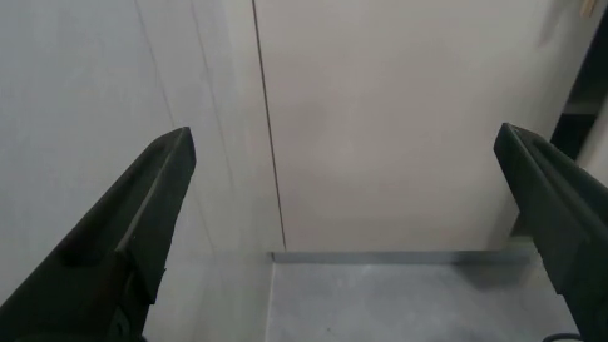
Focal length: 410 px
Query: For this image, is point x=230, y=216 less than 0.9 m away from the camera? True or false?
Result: True
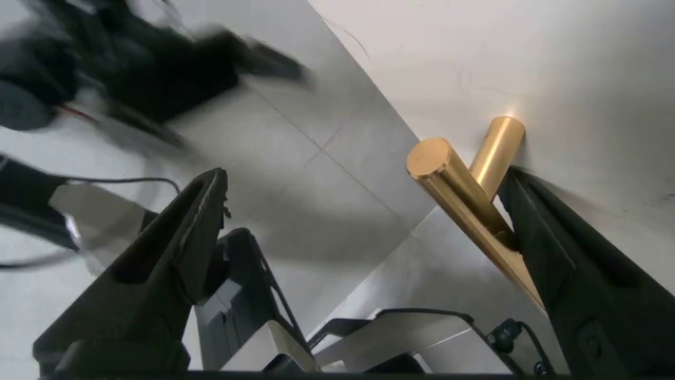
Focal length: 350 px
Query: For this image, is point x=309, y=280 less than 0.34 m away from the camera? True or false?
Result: False
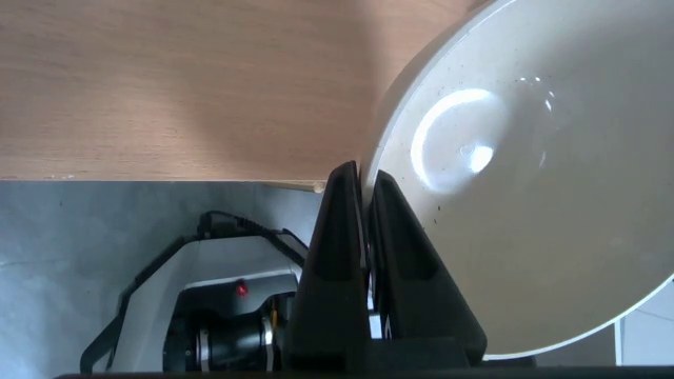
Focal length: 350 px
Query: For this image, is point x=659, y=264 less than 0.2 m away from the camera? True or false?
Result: True
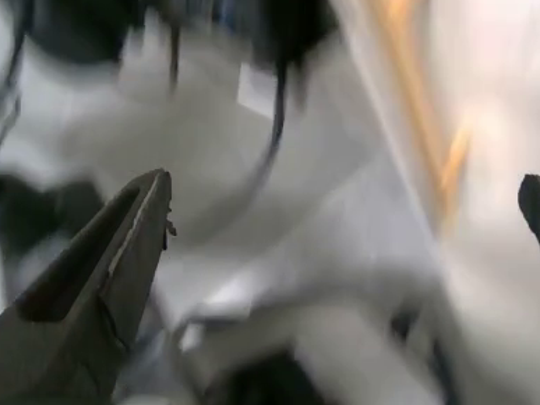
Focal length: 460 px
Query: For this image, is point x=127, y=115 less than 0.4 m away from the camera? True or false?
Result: False
